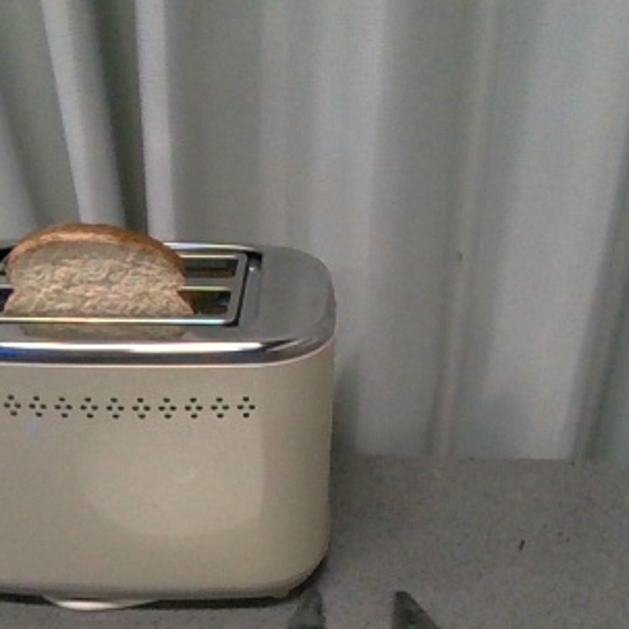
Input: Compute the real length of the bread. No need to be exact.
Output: ~93 mm.
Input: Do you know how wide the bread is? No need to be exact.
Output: ~49 mm.
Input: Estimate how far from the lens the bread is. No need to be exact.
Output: ~428 mm.
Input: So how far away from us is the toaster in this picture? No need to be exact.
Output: ~437 mm.
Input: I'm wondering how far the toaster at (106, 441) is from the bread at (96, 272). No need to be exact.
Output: ~88 mm.
